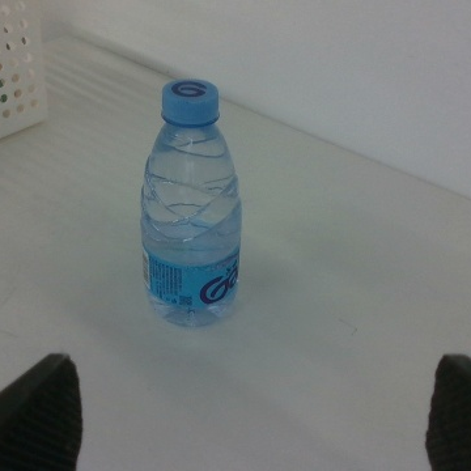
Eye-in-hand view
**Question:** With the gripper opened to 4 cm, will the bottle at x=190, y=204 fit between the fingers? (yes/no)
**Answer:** no

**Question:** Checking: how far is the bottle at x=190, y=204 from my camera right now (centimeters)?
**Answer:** about 34.4 cm

